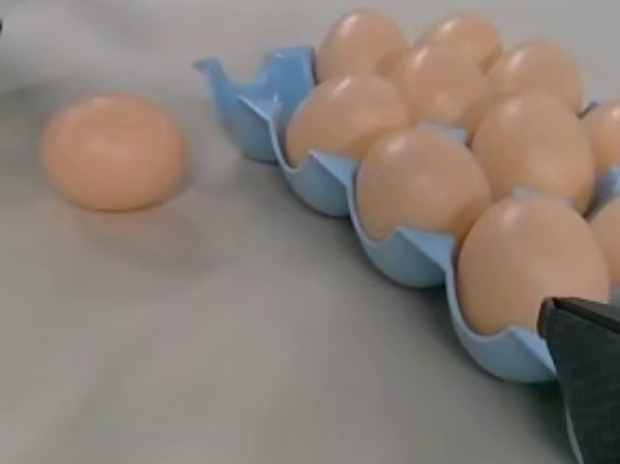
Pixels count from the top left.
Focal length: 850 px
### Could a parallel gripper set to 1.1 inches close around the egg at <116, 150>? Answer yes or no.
No.

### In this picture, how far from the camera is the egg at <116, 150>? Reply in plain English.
Looking through the camera, the egg at <116, 150> is about 0.281 metres away.

